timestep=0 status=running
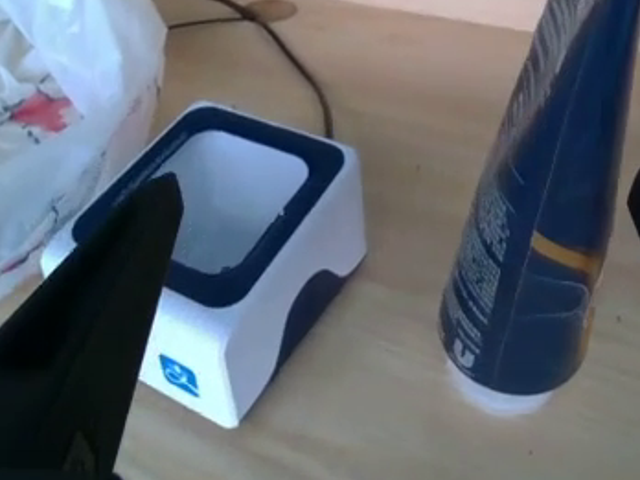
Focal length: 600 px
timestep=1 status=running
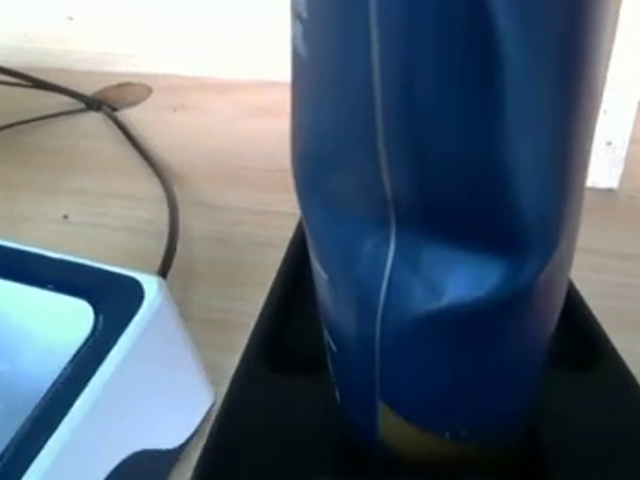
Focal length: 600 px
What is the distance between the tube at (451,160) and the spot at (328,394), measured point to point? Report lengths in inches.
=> approximately 1.6 inches
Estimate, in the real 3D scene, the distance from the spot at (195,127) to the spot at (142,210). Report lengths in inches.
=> approximately 3.4 inches
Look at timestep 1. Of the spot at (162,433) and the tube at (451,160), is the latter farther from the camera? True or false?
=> false
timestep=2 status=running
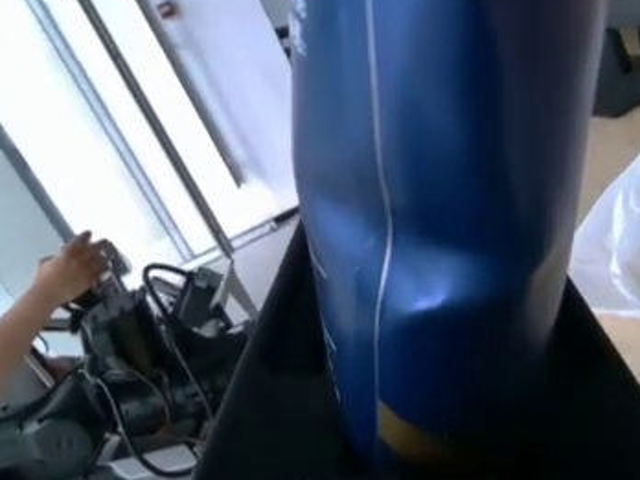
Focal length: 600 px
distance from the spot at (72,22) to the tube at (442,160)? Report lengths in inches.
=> approximately 135.0 inches
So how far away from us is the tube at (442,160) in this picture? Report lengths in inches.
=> approximately 2.0 inches
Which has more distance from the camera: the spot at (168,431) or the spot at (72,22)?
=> the spot at (72,22)
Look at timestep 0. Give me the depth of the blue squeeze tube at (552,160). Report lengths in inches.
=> approximately 5.2 inches
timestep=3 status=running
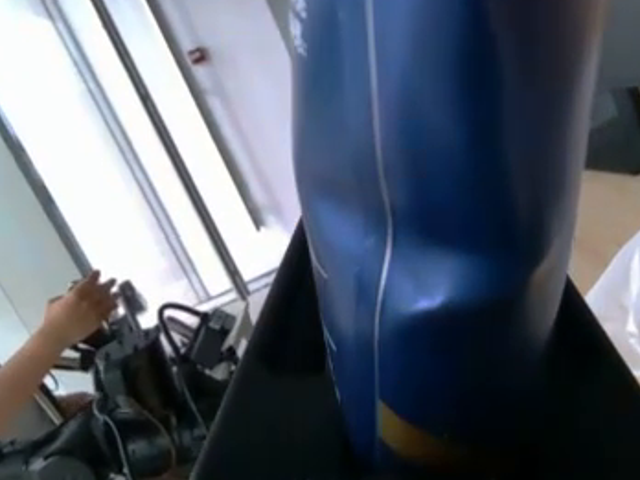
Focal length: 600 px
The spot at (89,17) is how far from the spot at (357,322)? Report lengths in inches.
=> approximately 137.9 inches
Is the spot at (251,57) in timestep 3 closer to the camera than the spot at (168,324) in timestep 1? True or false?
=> false
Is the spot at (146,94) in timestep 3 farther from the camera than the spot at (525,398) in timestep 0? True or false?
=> true
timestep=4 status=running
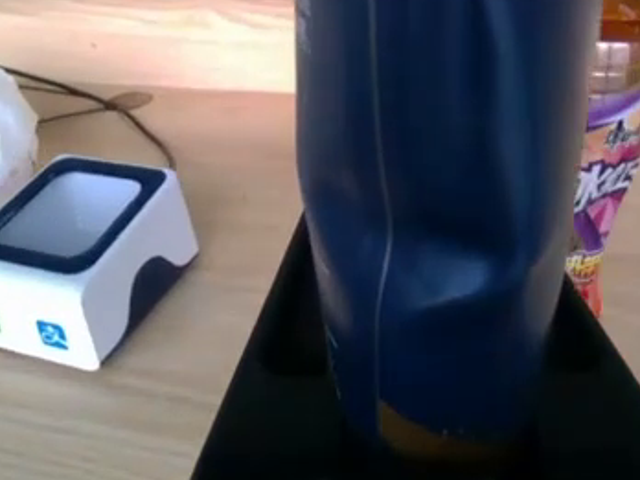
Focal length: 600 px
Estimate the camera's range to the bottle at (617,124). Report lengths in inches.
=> approximately 8.5 inches
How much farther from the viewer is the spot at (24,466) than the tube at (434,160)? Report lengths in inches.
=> approximately 9.9 inches
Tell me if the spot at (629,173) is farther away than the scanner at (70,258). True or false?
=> false
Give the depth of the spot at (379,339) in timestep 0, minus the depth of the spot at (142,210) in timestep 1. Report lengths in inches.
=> -2.9 inches
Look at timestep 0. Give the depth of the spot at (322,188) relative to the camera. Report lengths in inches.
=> approximately 9.7 inches
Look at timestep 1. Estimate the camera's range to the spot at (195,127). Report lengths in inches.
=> approximately 16.0 inches
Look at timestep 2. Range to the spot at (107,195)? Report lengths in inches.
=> approximately 130.2 inches
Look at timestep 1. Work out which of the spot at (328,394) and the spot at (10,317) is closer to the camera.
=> the spot at (328,394)
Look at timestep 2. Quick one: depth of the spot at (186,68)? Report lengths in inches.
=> approximately 130.5 inches
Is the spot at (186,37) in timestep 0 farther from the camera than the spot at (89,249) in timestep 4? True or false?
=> true
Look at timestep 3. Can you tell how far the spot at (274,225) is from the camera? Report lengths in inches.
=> approximately 139.7 inches
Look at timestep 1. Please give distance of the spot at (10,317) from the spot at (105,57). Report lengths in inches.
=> approximately 13.4 inches
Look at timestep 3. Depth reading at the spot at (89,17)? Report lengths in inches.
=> approximately 123.9 inches
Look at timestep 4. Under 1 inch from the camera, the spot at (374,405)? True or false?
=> false
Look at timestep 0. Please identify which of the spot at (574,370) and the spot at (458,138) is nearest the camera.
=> the spot at (574,370)
